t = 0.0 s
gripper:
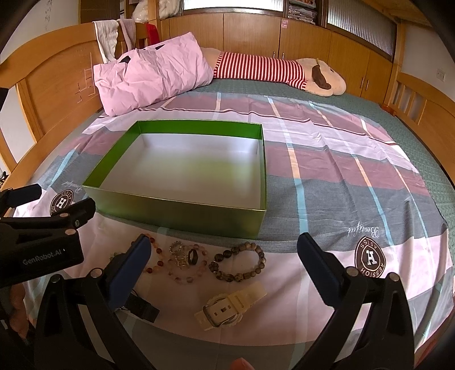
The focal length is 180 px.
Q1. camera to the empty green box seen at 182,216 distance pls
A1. 22.0 centimetres

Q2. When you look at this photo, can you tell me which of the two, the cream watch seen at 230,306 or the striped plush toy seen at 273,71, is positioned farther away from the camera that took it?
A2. The striped plush toy

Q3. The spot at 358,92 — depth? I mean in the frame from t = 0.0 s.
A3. 98.2 centimetres

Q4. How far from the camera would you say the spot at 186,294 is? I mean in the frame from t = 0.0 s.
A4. 18.7 centimetres

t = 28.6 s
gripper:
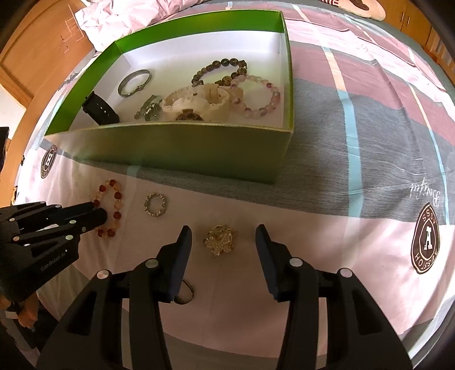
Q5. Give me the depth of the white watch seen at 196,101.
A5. 12.9 centimetres

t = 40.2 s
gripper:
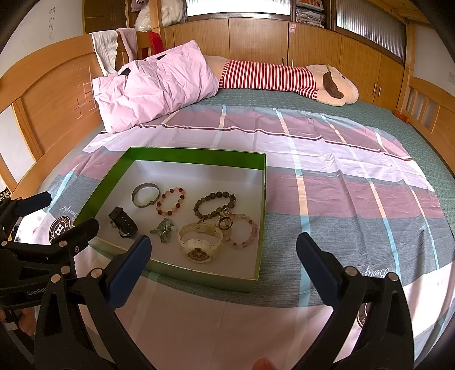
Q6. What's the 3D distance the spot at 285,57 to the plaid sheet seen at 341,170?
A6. 97.6 centimetres

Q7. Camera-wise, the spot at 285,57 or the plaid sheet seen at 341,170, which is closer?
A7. The plaid sheet seen at 341,170

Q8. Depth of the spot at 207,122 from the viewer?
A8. 55.4 centimetres

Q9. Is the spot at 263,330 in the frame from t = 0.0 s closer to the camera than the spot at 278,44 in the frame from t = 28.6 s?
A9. Yes

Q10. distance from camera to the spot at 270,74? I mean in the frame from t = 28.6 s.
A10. 18.0 centimetres

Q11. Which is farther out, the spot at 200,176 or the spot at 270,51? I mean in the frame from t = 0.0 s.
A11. The spot at 270,51

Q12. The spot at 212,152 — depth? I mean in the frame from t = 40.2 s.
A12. 30.7 centimetres

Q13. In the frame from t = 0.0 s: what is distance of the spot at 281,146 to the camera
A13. 40.3 centimetres

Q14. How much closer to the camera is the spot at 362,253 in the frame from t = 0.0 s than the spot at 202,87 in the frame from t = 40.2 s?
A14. 47.1 centimetres

